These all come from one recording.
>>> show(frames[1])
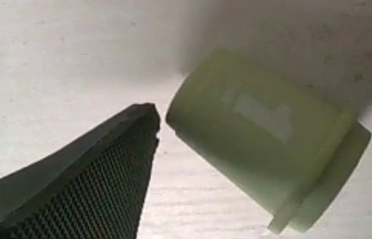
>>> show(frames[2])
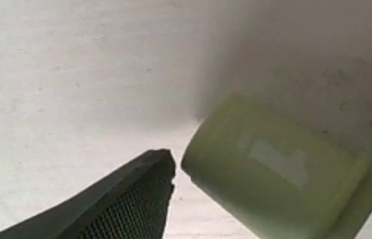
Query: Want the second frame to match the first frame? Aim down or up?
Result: Down.
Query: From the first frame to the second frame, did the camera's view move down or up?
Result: Up.
